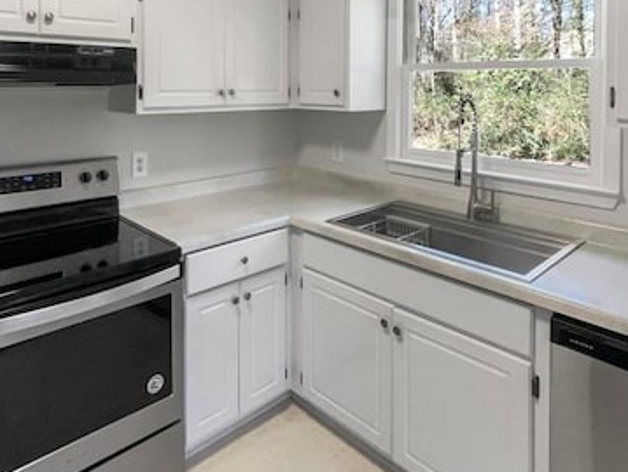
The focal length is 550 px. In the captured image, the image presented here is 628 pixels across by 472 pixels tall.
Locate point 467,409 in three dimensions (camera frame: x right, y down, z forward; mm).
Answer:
(489, 556, 1838)

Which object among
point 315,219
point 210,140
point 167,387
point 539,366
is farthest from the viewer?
point 210,140

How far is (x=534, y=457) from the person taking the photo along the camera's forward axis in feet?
5.52

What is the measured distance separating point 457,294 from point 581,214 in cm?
65

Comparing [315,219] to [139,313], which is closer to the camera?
[139,313]

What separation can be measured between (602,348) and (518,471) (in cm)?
50

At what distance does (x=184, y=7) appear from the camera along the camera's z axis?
2.24 m

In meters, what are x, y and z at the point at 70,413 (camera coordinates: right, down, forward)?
(-0.74, 0.54, 1.65)

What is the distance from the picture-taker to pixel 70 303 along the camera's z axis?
61.8 inches

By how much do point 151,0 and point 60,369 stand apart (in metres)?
1.43

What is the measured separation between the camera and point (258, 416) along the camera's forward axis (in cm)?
252

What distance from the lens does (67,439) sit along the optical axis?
1652 millimetres

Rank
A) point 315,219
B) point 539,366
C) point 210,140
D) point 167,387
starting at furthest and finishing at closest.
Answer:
1. point 210,140
2. point 315,219
3. point 167,387
4. point 539,366

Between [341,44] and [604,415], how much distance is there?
1832 millimetres

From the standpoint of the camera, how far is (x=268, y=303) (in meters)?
2.37

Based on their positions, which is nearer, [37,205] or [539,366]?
[539,366]

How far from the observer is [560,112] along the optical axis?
2.21m

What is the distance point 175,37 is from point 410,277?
1.35 m

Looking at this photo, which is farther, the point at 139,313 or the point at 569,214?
the point at 569,214

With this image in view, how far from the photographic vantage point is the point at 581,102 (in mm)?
2145

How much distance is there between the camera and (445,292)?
1844mm

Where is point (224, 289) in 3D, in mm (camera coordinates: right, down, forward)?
(-357, 208, 2173)

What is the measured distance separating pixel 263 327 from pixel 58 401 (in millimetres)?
928
